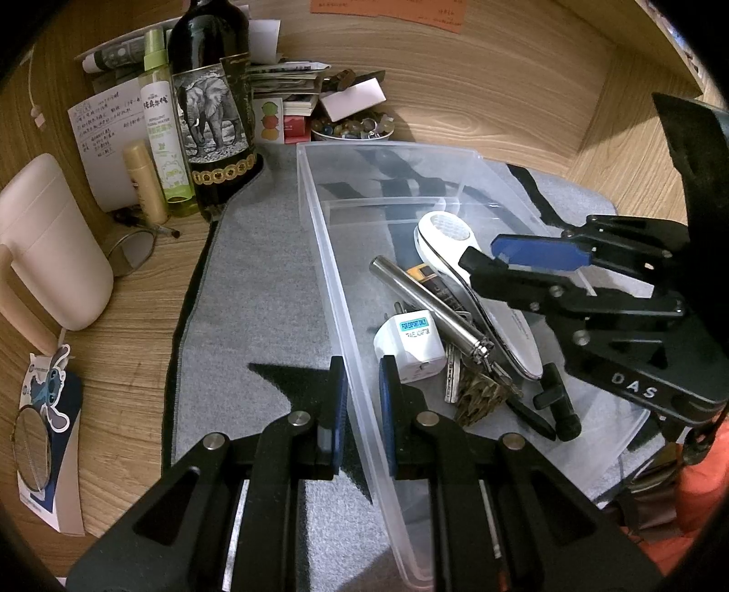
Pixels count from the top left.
Which is nearer in depth, the grey mat at (255, 283) or point (565, 239)?
Looking at the grey mat at (255, 283) and point (565, 239), the camera sits closer to point (565, 239).

How far away from the viewer does point (596, 223) sit? Round it.
Point (596, 223) has a depth from the camera of 12 cm.

If I drew a straight line from point (596, 223) to the grey mat at (255, 283), how long would it be? Round it.
Taking depth into account, point (596, 223) and the grey mat at (255, 283) are 24 cm apart.

If you stretched a string from point (565, 239) straight to point (485, 291), how long would it be? Round it.
The distance separating point (565, 239) and point (485, 291) is roughly 6 cm.

Give me the range from the camera to point (485, 291). Round it.
Point (485, 291) has a depth from the camera of 14 cm.

Am I right that point (461, 183) is closer to the camera than point (303, 179), or not? Write 1 for yes and 0 for no.
0

What's the z-distance of point (274, 129) from the camera? Round it.
Measured from the camera, point (274, 129) is 26 cm away.

What's the z-distance of point (178, 211) from the camera? Round it.
The camera is separated from point (178, 211) by 25 cm.

